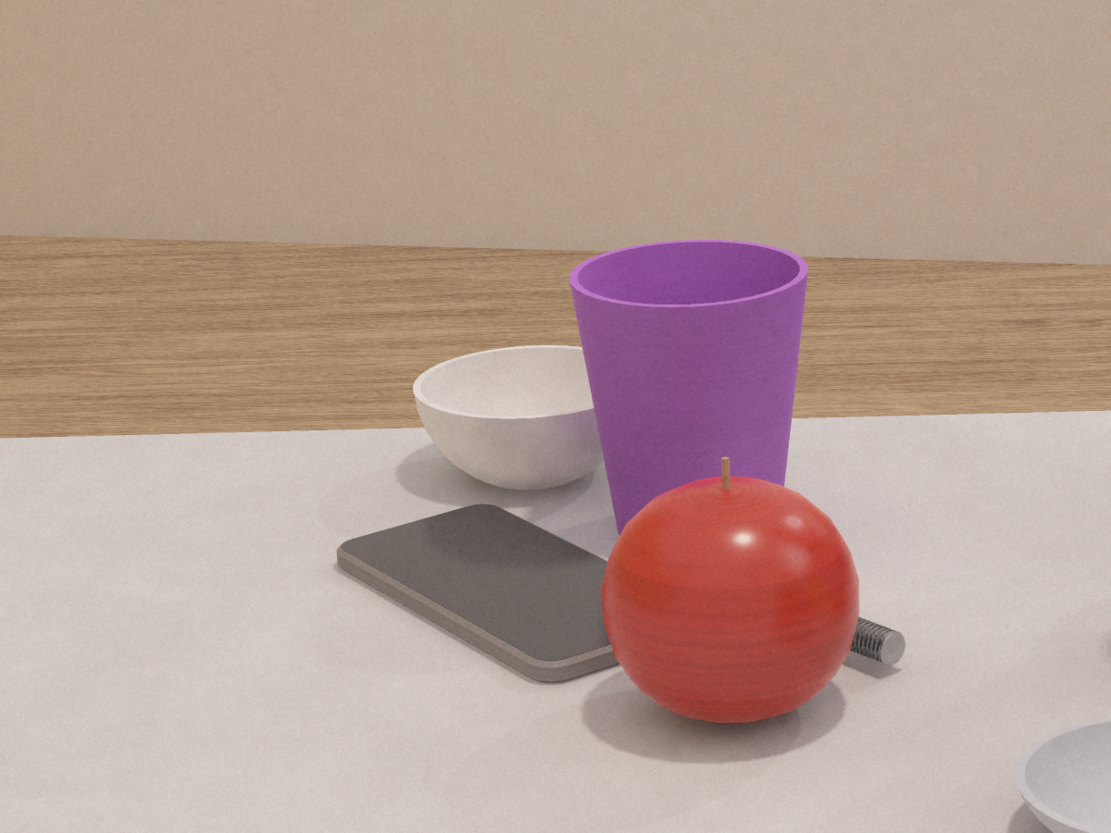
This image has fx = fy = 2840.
The distance between the lens and the cup at 690,362 is 1015 mm.
Given the phone at 494,588 and the spot at pixel 201,117, the farther one from the lens is the spot at pixel 201,117.
Judging by eye, the bowl at 513,392 is 1175 mm from the camera.
The range from the camera to the spot at pixel 996,731 is 898 mm.
